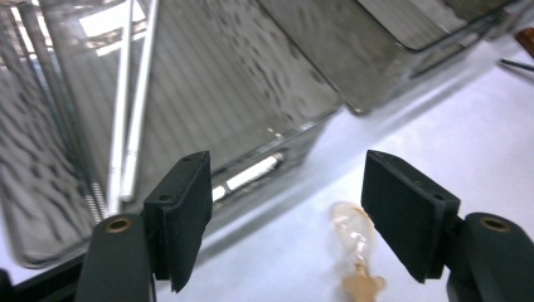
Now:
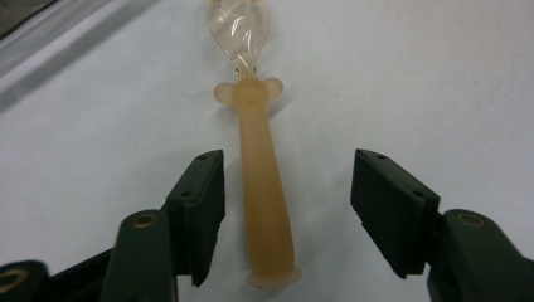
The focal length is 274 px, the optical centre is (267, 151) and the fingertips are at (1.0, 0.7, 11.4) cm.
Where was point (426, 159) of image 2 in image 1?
out of view
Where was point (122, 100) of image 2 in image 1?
[271, 272]
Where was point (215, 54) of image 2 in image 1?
[334, 245]
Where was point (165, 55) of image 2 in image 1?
[301, 242]
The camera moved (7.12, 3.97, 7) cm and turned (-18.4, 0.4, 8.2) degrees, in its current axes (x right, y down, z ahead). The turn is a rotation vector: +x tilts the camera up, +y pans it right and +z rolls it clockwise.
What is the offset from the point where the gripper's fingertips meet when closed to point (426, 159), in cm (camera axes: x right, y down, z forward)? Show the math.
In image 1: out of view, so can't triangulate
Estimated depth ≈ 12.4 cm
Right of the camera = (x - centre x) · depth / focal length = (426 - 267) · 12.4 / 274 = 7.2 cm
Down from the camera = (y - centre y) · depth / focal length = (159 - 151) · 12.4 / 274 = 0.4 cm
Offset = (right, down, depth) - fingertips = (7.2, 0.4, 12.4) - (1.0, 0.7, 11.4) = (6.2, -0.3, 1.0) cm
Between the fingers? no
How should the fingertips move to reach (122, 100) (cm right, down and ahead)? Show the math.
In image 1: (271, 272)
Lens distortion: small
Without the rotation = (271, 272) rotated by (18.4, -0.4, -8.2) degrees = (279, 176)
Shift in x = 279 - 122 = 157 px
Pixels from centre = 279 - 267 = 12 px
Depth = (focal length · move right - pixels from centre · move ahead) / shift = (274 · 7.12 - 12 · 7) / 157 = (1950.88 - 84) / 157 = 1866.88 / 157 = 11.9 cm
Right of the camera = (x - centre x) · depth / focal length = (122 - 267) · 11.9 / 274 = -6.3 cm
Down from the camera = (y - centre y) · depth / focal length = (100 - 151) · 11.9 / 274 = -2.2 cm
Offset = (right, down, depth) - fingertips = (-6.3, -2.2, 11.9) - (1.0, 0.7, 11.4) = (-7.3, -2.9, 0.5) cm
Between the fingers? no
